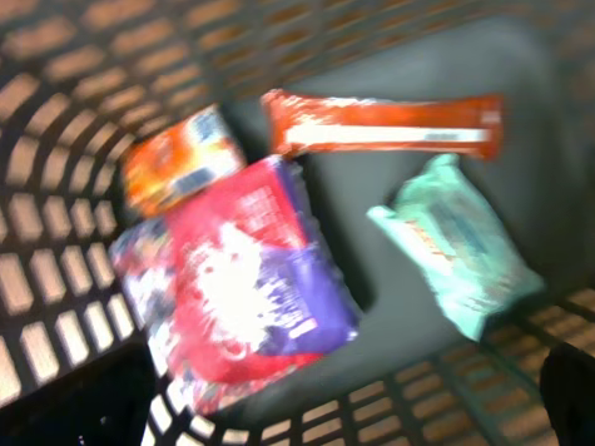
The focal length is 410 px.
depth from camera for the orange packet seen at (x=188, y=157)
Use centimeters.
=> 26.8
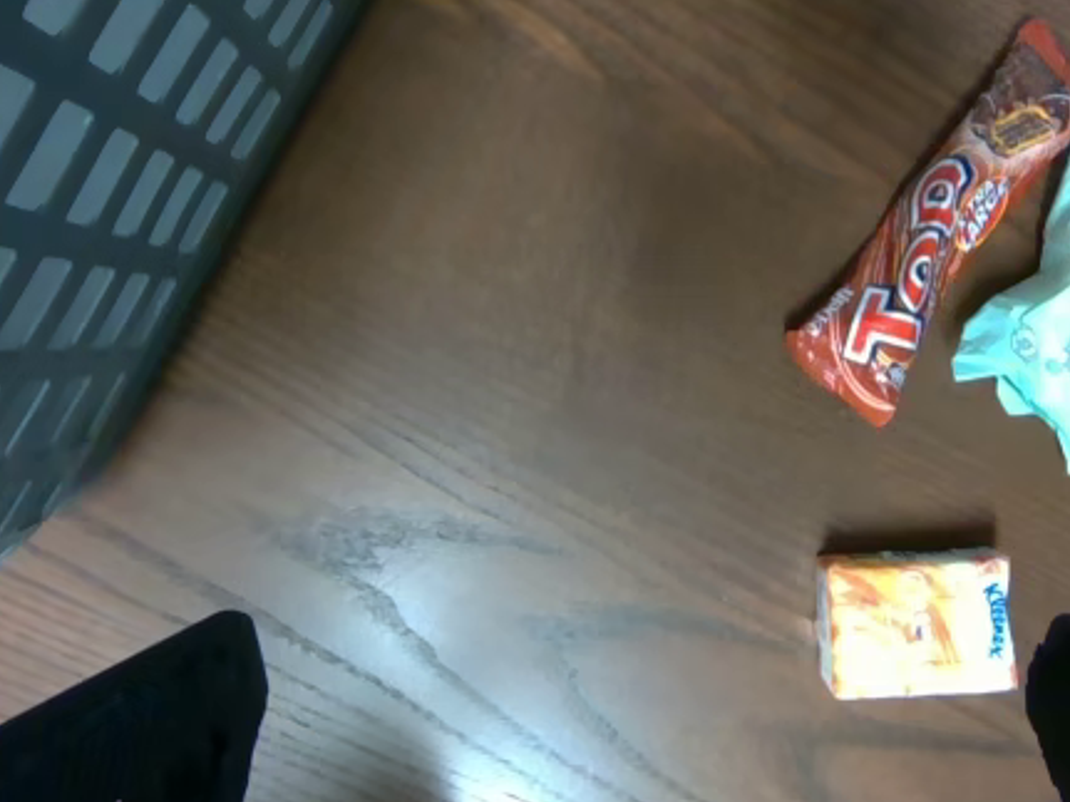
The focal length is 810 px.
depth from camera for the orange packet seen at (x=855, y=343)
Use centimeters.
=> 31.4
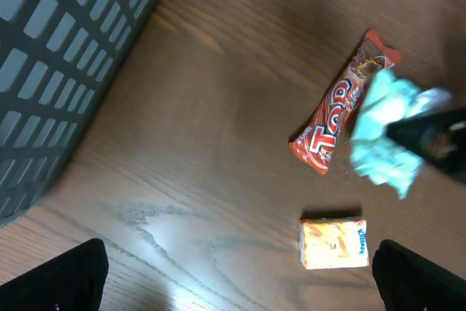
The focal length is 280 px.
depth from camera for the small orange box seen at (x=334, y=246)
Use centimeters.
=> 30.7
